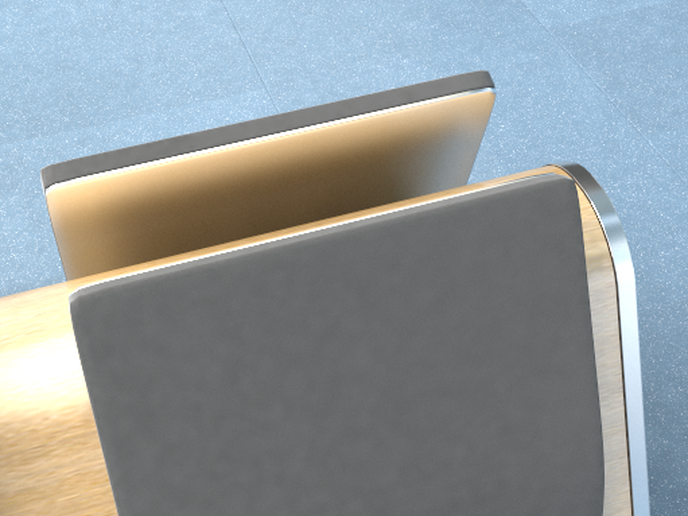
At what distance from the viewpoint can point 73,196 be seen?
120 centimetres

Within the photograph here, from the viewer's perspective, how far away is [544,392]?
1205mm

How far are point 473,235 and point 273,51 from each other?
1945 mm

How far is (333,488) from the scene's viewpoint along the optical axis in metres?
1.17

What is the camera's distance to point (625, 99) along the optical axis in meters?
2.78

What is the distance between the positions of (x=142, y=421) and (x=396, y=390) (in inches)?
9.6

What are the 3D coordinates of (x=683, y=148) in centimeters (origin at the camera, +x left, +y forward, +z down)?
(-75, 263, -24)

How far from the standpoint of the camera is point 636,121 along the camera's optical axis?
2.71m

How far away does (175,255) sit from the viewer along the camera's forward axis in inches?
50.2

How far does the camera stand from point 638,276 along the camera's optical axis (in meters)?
2.33

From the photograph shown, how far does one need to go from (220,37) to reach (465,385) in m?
2.05

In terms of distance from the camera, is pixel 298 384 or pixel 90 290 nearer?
pixel 90 290

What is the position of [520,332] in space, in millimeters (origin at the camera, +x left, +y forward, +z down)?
(-173, 1176, 72)

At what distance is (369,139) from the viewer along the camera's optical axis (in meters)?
1.29

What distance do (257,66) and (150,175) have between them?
1.77 metres

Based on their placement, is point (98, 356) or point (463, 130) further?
point (463, 130)

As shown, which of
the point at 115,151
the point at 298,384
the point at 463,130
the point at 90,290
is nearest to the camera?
the point at 90,290

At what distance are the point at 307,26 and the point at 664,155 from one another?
0.99 metres

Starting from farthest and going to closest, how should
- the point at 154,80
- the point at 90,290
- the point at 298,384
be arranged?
the point at 154,80
the point at 298,384
the point at 90,290

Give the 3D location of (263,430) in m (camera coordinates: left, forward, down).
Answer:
(0.08, 1.13, 0.16)

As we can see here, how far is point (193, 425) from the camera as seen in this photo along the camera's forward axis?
1109 millimetres

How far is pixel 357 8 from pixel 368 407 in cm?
213
